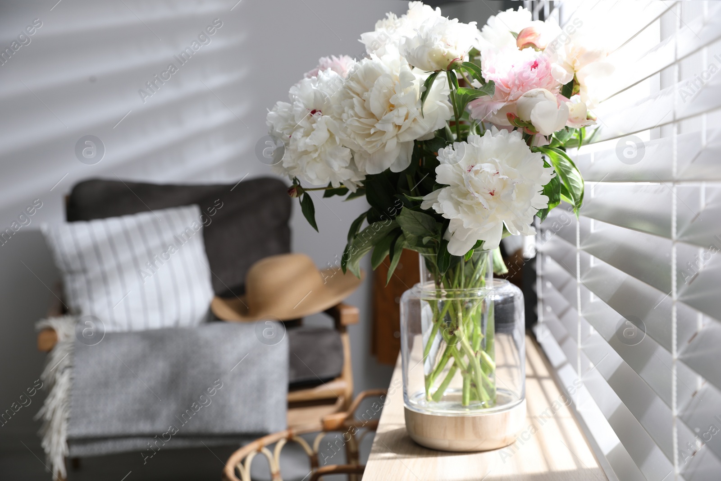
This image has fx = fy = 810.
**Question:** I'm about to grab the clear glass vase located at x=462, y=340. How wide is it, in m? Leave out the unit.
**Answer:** 0.17

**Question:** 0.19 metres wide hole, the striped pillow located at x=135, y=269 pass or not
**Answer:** Nope.

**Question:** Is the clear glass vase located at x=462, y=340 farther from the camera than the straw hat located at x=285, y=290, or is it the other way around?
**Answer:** straw hat

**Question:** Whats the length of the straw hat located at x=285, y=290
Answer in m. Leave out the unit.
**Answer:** 0.39

